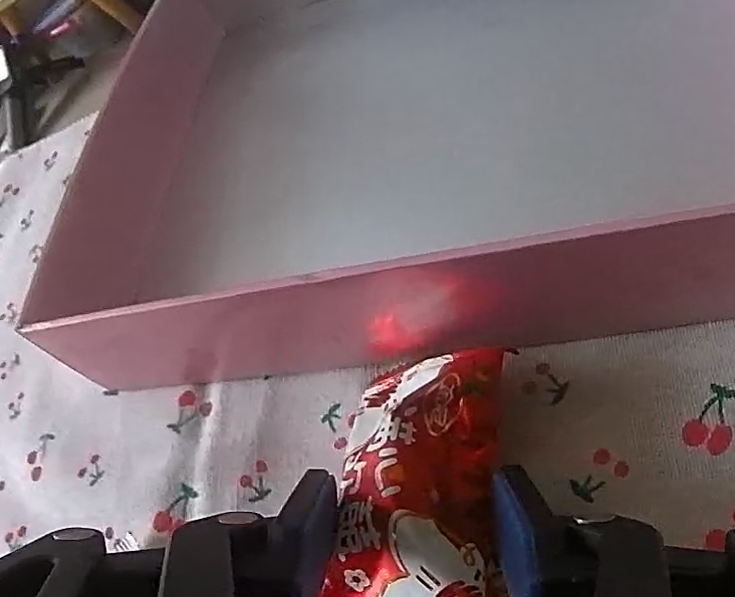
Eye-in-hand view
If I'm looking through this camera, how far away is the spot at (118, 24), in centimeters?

About 119.4 centimeters.

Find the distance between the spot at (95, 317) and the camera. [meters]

About 0.202 meters.

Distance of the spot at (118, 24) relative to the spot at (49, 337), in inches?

About 44.9 inches.

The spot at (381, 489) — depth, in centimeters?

About 13.7 centimeters.

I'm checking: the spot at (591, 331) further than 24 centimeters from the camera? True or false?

False.

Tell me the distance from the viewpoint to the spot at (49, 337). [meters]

About 0.218 meters.

